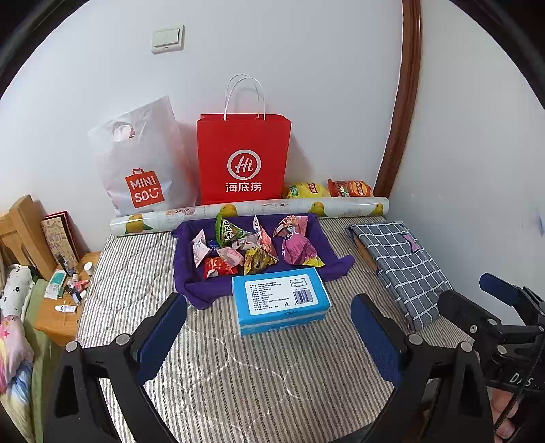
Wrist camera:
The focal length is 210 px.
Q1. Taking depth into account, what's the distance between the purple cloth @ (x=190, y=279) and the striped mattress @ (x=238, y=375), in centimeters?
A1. 19.0 centimeters.

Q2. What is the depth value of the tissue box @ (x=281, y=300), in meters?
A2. 0.325 meters.

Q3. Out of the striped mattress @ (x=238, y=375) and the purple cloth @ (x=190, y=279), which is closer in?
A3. The striped mattress.

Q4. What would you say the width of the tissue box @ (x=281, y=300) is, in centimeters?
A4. 9.7 centimeters.

